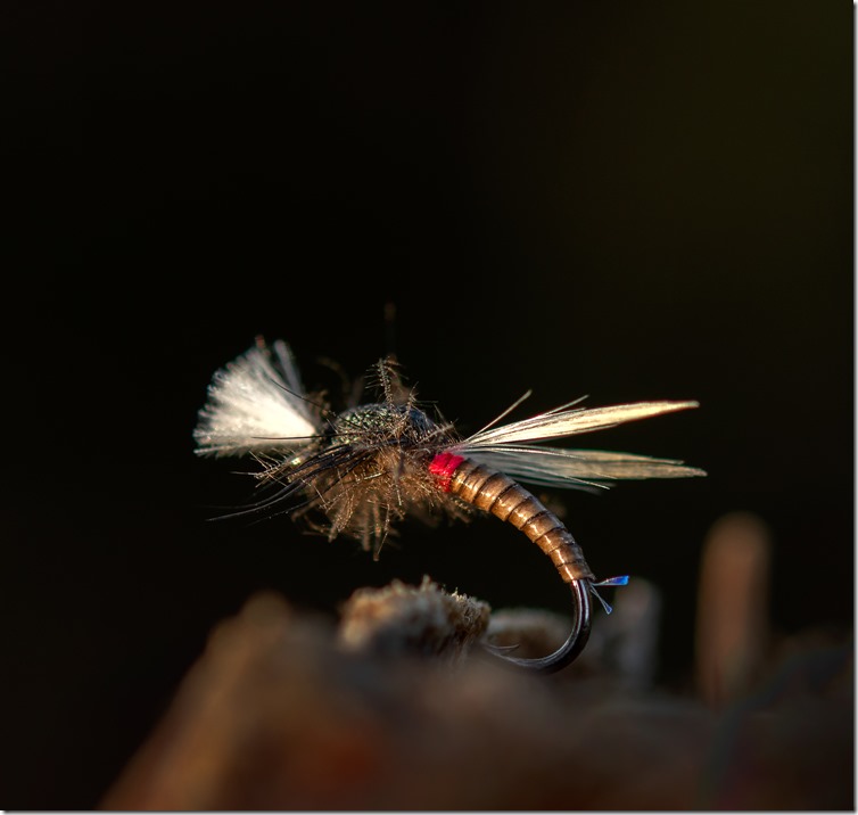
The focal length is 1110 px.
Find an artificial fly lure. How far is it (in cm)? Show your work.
Position in the image: (417, 462)
Opposite edges: (203, 417), (699, 471)
Size in the image = √((699 - 203)² + (471 - 417)²) = 499 px
Real size ≈ 1.8 cm
Distance = focal length · real size / size in the image = 1110 · 1.8 / 499 = 4.0 cm
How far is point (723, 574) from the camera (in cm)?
4.1
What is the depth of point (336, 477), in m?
0.040
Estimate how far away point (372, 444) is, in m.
0.040
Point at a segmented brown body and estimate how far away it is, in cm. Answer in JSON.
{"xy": [520, 515], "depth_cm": 3.8}
